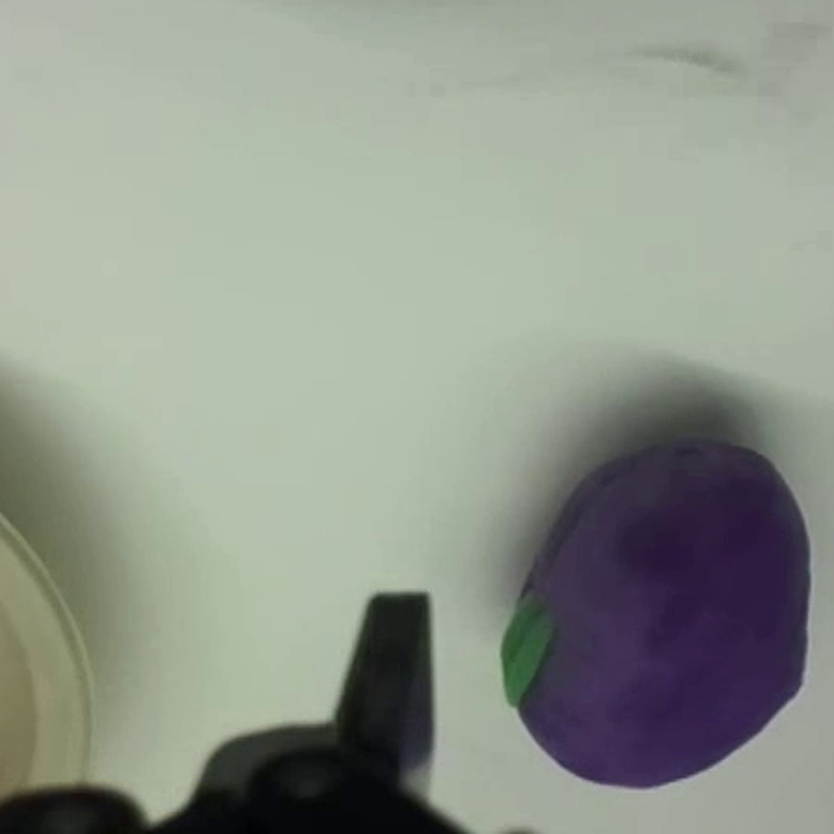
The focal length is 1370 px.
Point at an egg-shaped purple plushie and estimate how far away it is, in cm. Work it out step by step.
Pixel: (656, 643)
Edge pixels: (656, 447), (656, 784)
Span in pixels = 784 − 447 = 337 px
Real span ≈ 7.8 cm
Distance from the camera = focal length × real span / span in pixels = 1370 × 7.8 / 337 = 31.7 cm
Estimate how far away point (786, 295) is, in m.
0.33
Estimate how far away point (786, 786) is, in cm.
39.3
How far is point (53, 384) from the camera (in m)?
0.33
